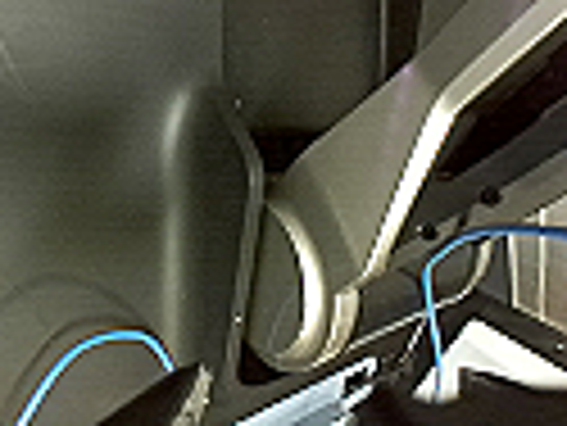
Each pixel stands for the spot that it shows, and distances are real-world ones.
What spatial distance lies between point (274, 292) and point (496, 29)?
168 mm

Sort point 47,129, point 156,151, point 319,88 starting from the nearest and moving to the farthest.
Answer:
point 47,129, point 156,151, point 319,88

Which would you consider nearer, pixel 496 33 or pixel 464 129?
pixel 496 33

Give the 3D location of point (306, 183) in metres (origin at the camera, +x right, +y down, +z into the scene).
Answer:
(0.012, -0.016, 0.223)

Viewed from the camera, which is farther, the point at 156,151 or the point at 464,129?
the point at 156,151

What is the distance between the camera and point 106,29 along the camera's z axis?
0.20 meters

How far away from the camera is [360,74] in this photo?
1.192ft

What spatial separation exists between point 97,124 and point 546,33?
19.9 centimetres

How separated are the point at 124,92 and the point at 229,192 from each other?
0.254 feet

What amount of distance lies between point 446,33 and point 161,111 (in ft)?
0.48

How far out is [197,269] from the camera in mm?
254

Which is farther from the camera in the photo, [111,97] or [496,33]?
[111,97]

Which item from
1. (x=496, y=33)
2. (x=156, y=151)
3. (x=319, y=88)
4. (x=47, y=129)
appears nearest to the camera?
(x=496, y=33)

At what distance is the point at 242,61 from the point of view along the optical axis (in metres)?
0.28

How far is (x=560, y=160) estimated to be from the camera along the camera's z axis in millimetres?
161

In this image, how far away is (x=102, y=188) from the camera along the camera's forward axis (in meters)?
0.21

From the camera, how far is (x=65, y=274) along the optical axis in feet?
0.70

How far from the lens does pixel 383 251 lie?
7.87 inches

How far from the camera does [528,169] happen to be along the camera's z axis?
0.17 metres

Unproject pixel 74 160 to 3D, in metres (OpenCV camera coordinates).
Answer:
(-0.109, -0.027, 0.204)

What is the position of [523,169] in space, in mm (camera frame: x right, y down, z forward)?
(94, -17, 168)

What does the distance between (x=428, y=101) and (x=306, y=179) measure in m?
0.07

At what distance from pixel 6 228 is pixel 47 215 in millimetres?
20
